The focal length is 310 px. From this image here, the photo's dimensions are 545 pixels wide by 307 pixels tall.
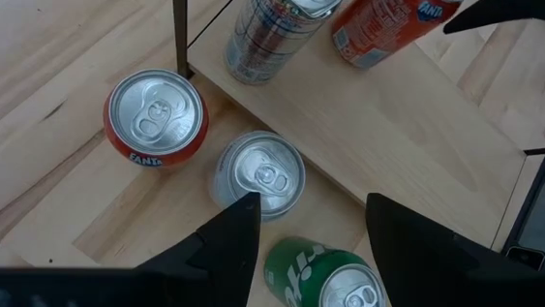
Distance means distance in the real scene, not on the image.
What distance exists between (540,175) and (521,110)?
0.347 feet

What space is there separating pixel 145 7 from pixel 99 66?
7.7 centimetres

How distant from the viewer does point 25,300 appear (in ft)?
0.119

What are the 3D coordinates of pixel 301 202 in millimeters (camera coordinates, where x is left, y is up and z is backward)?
(-32, -54, -345)

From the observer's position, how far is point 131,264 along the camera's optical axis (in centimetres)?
29.0

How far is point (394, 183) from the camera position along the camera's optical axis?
336 millimetres

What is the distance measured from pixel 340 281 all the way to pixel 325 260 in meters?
0.019

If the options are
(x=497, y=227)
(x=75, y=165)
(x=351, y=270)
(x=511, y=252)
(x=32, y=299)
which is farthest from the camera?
(x=511, y=252)

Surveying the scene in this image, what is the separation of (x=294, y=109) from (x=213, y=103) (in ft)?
0.284

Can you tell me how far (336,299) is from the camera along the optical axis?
0.213 meters

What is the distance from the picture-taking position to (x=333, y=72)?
32.8 cm

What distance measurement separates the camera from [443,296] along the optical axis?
0.204ft

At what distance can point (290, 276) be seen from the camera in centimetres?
25.3

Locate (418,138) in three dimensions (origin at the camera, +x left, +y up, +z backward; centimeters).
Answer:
(-16.9, 1.7, -35.3)

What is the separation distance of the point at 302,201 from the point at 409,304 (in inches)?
10.62

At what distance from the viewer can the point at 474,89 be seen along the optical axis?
44.8 centimetres

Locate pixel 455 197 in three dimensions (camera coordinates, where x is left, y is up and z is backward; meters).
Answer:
(-0.217, -0.052, -0.360)

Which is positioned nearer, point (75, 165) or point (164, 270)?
point (164, 270)

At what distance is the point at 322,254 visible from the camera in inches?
9.41

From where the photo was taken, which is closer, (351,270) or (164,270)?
(164,270)

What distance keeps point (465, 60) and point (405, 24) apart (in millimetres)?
269

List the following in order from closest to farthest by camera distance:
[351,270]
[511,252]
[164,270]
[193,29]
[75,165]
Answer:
[164,270], [351,270], [75,165], [193,29], [511,252]

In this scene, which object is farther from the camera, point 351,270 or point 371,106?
point 371,106
